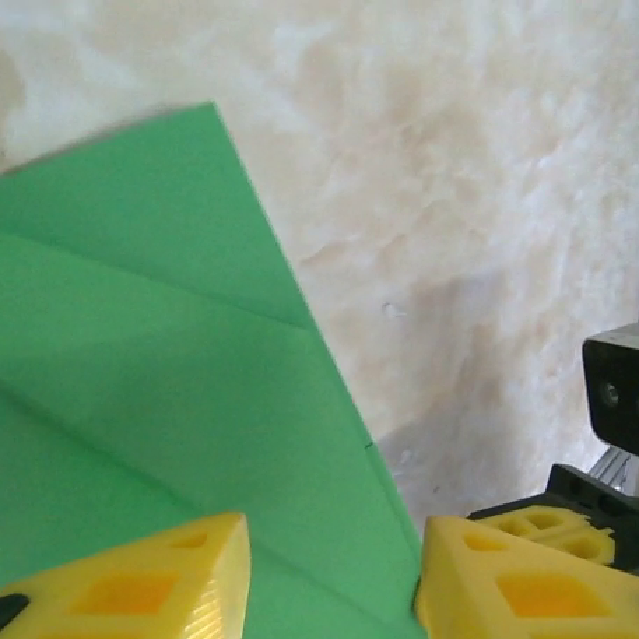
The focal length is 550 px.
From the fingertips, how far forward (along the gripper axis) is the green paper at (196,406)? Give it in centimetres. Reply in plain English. Only counting the approach direction, the green paper at (196,406) is forward of the fingertip plane by 4.2 centimetres.
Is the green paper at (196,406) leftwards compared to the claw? yes
